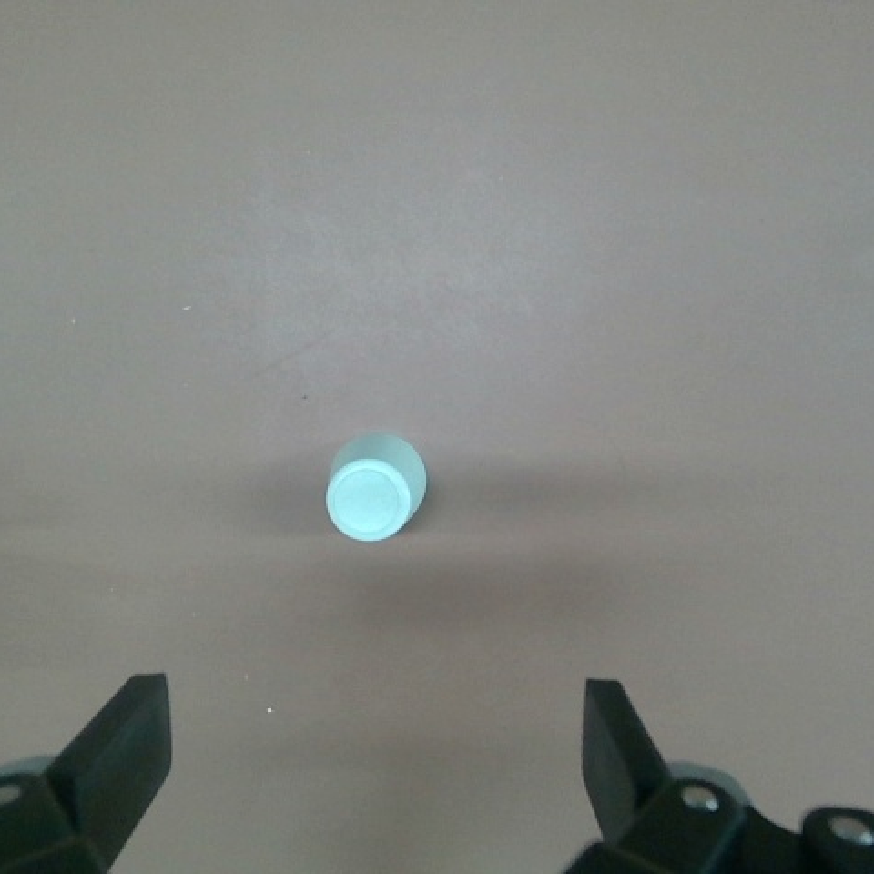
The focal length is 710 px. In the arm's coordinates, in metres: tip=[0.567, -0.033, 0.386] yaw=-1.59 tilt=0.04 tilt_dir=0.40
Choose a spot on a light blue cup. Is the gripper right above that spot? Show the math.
Light blue cup: pixel (376, 492)
Where the gripper would land: (418, 483)
Error right in the picture ≈ -0.027 m
Error up in the picture ≈ 0.000 m
Picture right, in the arm's axes = (cos(yaw), sin(yaw)) = (cos(-1.59), sin(-1.59)) = (-0.019, -1.000)
Picture up, in the arm's axes = (-sin(yaw), cos(yaw)) = (1.000, -0.019)
Move = error right × picture right + error up × picture up = -0.027 × (-0.019, -1.000) + 0.000 × (1.000, -0.019) = (0.001, 0.027) m
Goal = tip + move = (0.567, -0.033) + (0.001, 0.027) = (0.568, -0.006) m
Distance to move = √(0.001² + 0.027²) = 0.027 m
Lined up (within 0.02 m)? 0.027 ≥ 0.02, so no
